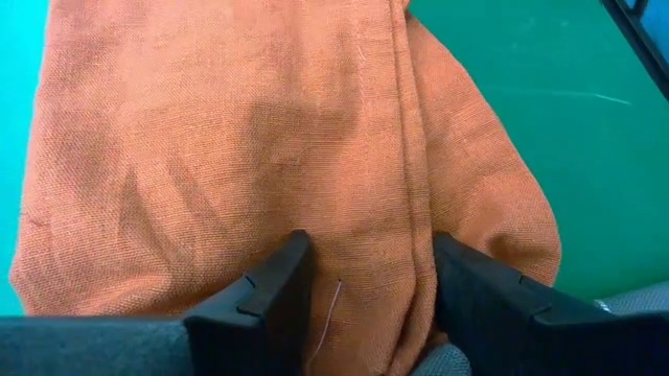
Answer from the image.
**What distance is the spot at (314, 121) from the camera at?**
4.5in.

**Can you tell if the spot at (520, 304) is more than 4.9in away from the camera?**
Nope.

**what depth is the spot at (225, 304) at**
2.4in.

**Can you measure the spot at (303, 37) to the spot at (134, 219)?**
3.4in.

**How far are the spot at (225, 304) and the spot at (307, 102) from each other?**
2.9in.

